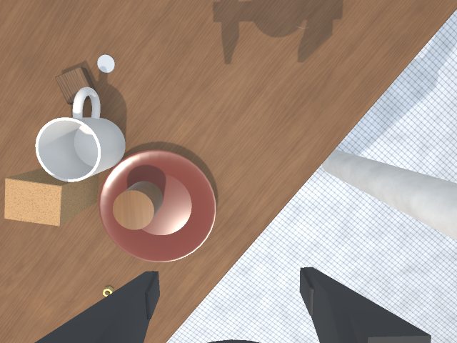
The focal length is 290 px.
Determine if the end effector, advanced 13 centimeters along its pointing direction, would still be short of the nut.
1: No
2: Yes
2
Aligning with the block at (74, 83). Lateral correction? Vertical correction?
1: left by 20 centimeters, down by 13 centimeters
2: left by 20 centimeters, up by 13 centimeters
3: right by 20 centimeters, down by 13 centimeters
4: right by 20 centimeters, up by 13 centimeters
2
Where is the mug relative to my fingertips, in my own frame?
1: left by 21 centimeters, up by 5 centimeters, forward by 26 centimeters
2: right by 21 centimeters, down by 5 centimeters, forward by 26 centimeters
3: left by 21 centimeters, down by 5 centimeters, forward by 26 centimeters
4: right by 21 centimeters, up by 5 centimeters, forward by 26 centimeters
1
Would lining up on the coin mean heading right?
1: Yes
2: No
2
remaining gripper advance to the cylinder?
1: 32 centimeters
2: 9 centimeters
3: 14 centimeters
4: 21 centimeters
4
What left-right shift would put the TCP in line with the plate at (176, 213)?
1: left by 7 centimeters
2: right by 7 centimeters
1
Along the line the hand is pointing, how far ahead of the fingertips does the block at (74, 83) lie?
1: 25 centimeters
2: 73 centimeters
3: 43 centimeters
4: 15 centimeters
1
